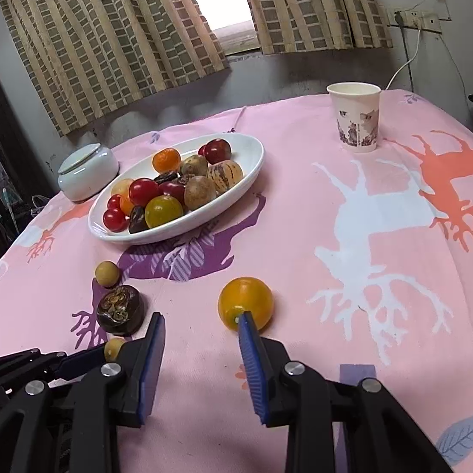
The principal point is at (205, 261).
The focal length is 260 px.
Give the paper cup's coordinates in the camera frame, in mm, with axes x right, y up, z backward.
174, 175, -227
